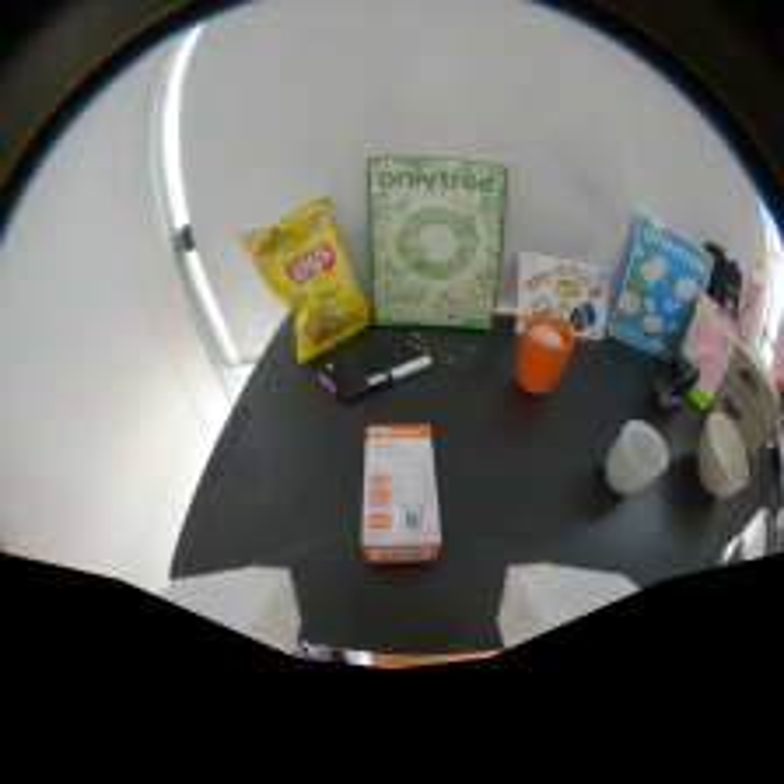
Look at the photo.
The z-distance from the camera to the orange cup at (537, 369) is 36.9 cm.
